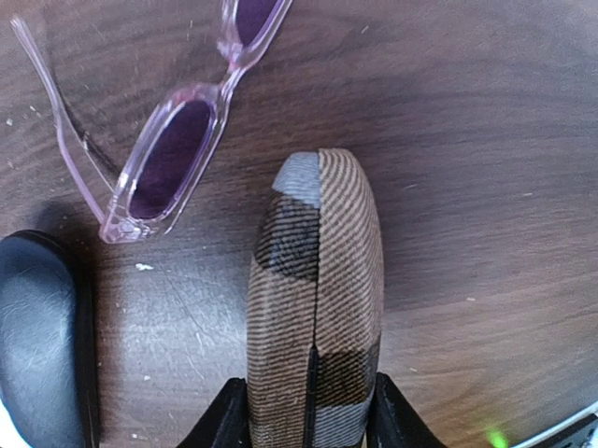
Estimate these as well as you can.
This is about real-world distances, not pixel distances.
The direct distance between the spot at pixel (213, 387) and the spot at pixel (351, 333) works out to 11.5 cm.
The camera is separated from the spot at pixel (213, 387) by 14.5 cm.
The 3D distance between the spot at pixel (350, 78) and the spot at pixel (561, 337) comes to 20.6 cm.
